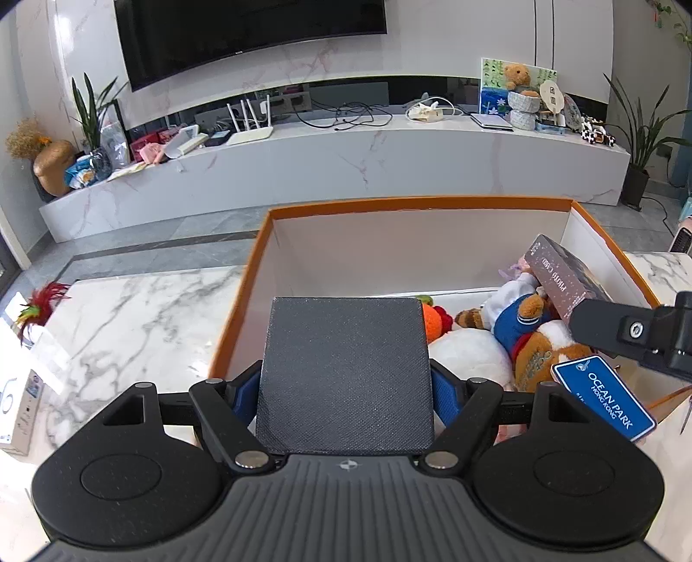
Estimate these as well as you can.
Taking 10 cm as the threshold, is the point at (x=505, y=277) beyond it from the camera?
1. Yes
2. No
1.
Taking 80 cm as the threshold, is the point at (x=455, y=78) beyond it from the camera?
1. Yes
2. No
1.
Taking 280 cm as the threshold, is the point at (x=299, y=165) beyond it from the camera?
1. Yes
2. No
2.
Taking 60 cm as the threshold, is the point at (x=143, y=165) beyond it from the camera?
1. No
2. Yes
2.
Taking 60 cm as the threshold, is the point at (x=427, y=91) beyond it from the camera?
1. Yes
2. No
1.
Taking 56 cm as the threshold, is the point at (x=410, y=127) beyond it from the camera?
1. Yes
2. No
1.
